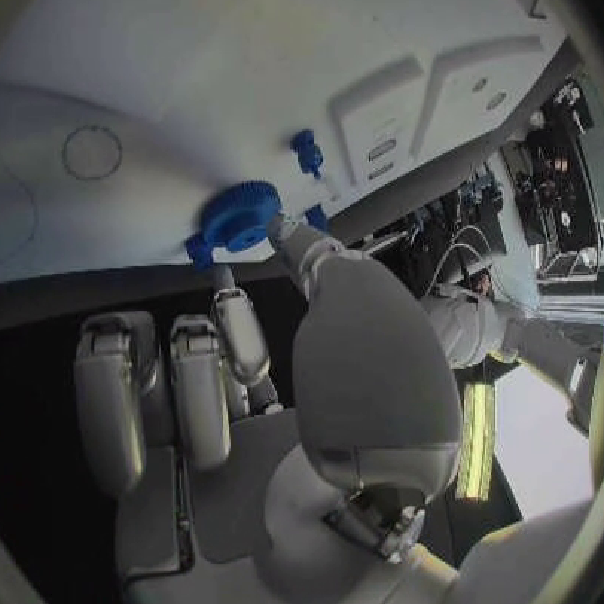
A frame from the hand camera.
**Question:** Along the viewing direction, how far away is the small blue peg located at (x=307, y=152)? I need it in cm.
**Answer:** About 9.9 cm.

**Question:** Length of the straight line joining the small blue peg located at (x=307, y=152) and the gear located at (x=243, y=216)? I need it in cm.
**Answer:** That's roughly 5.4 cm.

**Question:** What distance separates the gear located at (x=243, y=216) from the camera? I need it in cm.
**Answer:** Somewhere near 12.6 cm.

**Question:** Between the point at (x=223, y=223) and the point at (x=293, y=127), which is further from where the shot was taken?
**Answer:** It's the point at (x=223, y=223).

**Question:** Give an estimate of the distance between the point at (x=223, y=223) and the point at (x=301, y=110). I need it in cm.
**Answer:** Just about 7.5 cm.

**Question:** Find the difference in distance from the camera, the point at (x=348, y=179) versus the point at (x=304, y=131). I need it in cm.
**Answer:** Approximately 7.9 cm.

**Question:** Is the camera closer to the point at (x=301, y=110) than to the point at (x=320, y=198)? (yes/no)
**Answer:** yes

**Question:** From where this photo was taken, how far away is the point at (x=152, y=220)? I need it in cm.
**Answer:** That's 9.7 cm.

